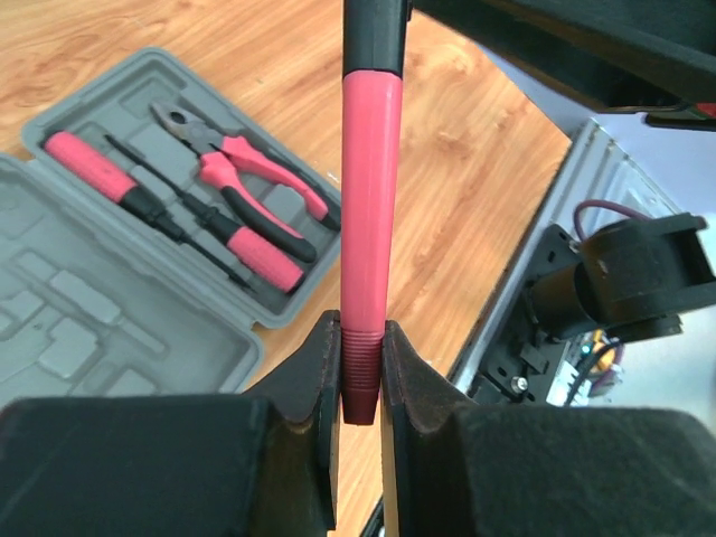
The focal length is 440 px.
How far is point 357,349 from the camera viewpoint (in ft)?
0.400

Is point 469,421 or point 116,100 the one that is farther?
point 116,100

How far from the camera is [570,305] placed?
0.367 meters

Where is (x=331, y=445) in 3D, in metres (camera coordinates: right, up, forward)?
(-0.006, -0.033, 0.083)

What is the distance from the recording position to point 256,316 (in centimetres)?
28.5

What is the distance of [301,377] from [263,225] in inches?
9.06

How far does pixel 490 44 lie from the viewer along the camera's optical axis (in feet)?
0.459

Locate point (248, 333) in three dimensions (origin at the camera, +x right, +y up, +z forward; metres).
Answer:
(-0.074, -0.039, 0.279)

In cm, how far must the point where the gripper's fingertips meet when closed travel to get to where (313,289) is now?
16.2

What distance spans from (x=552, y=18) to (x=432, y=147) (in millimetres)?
350

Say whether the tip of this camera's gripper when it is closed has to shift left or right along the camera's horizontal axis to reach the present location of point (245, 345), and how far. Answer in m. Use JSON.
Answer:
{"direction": "left", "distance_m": 0.077}

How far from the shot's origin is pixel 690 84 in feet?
0.306

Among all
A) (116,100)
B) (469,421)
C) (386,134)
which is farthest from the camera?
(116,100)

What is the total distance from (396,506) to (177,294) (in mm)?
241

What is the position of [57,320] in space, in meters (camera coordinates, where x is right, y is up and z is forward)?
(-0.175, -0.027, 0.247)

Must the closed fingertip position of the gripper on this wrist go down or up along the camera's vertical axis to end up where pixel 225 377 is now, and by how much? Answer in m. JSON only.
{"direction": "down", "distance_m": 0.048}

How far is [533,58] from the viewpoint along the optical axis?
0.140 m

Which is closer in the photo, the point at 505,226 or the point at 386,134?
the point at 386,134

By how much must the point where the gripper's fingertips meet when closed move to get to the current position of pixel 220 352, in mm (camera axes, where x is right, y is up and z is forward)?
(-93, -34, 135)

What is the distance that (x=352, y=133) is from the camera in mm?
108

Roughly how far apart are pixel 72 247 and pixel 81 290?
3.3 cm

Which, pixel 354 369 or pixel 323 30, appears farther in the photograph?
pixel 323 30

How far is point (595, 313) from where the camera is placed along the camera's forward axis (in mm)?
355

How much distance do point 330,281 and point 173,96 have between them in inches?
7.09

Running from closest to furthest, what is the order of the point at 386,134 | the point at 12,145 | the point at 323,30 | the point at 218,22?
the point at 386,134
the point at 12,145
the point at 218,22
the point at 323,30

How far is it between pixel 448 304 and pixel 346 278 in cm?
27.7

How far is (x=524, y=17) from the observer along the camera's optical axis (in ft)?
0.326
